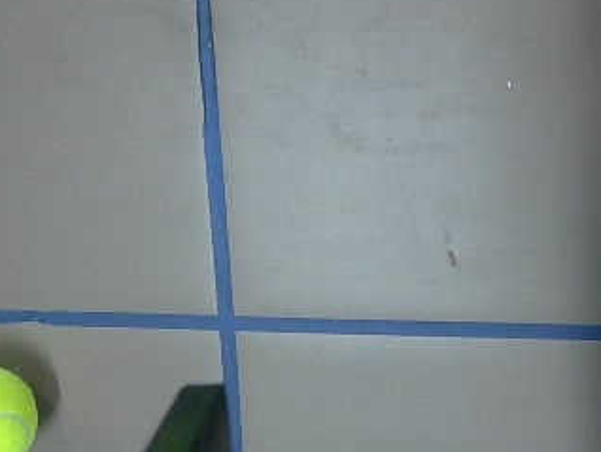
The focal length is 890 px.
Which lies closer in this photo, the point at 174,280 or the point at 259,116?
the point at 259,116

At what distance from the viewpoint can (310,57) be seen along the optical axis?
49.1 cm

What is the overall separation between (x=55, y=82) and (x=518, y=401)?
330 millimetres

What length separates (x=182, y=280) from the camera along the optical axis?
1.809ft

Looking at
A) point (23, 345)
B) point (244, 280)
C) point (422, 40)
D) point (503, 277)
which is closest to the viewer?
point (422, 40)

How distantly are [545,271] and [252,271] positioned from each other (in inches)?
6.83

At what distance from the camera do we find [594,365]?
510mm

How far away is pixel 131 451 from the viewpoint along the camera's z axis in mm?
598

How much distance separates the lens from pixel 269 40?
0.494 m

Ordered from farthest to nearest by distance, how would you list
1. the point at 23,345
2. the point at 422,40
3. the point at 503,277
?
the point at 23,345
the point at 503,277
the point at 422,40

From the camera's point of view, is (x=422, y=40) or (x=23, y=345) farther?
(x=23, y=345)

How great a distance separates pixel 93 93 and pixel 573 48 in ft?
0.894

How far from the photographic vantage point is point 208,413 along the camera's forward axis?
137mm

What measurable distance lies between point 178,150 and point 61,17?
97 millimetres

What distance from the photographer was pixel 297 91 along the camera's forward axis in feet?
1.637

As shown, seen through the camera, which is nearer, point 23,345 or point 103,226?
point 103,226

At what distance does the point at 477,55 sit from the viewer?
0.470 m

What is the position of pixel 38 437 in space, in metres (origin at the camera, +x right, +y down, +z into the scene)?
(-0.167, 0.136, 0.609)

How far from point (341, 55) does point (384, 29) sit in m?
0.028

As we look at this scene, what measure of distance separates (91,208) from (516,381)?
0.897 feet

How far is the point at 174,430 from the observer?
0.132 meters

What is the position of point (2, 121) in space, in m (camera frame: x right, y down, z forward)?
(-0.172, -0.061, 0.544)

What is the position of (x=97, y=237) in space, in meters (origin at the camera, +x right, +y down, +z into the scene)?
(-0.120, 0.006, 0.554)
